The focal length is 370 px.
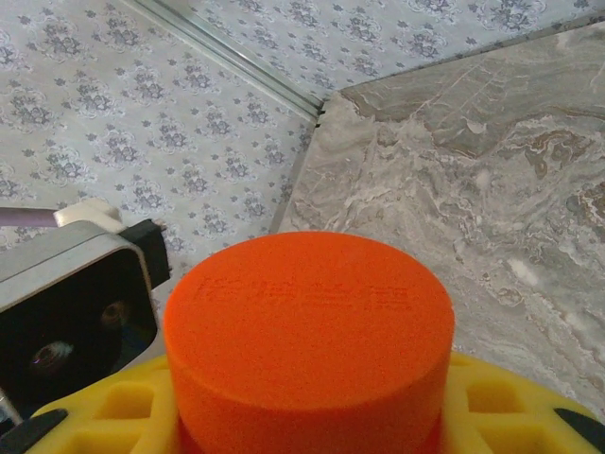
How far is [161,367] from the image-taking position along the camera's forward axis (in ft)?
0.254

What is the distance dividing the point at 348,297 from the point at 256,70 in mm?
706

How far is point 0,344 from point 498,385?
11.1cm

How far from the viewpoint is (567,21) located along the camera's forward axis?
380mm

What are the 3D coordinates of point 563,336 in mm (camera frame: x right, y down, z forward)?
(206, 86, 290)

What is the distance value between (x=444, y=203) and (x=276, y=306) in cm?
39.7

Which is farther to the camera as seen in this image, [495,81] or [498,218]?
[495,81]

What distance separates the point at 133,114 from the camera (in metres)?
0.608

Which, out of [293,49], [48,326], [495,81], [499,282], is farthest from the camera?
[293,49]

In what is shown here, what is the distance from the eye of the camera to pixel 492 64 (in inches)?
17.06

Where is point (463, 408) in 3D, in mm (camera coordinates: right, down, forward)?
(27, 30, 61)

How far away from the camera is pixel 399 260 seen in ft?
0.244

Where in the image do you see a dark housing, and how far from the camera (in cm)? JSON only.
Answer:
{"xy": [66, 302], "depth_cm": 9.4}

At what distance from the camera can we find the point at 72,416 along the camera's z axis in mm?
61

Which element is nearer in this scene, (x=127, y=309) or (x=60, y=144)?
(x=127, y=309)

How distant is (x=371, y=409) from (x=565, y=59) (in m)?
0.449

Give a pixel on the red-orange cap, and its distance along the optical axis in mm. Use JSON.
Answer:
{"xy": [306, 323], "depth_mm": 59}

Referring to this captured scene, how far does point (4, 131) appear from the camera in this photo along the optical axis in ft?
1.712

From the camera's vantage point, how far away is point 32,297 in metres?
0.088
